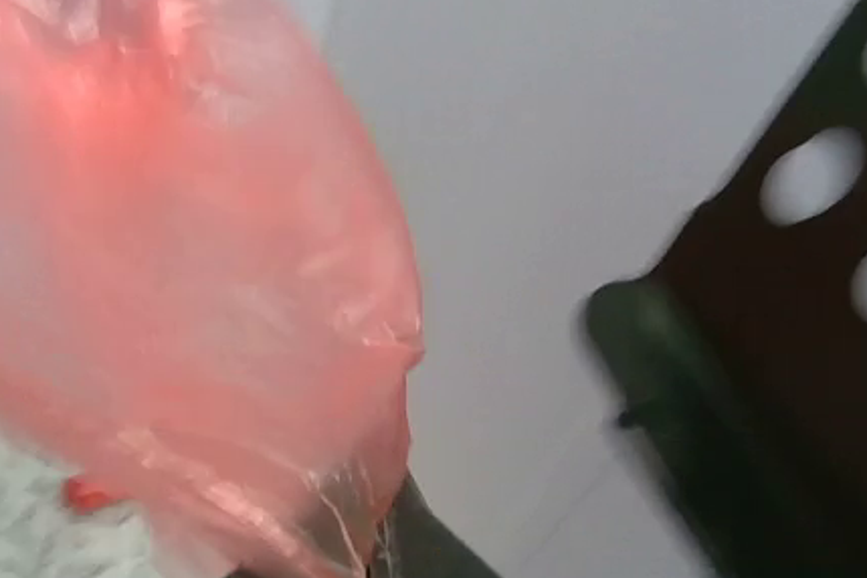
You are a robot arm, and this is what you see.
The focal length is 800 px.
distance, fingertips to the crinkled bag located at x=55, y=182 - 3.0 inches
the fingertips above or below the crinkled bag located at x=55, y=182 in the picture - below
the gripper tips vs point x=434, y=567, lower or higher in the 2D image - higher
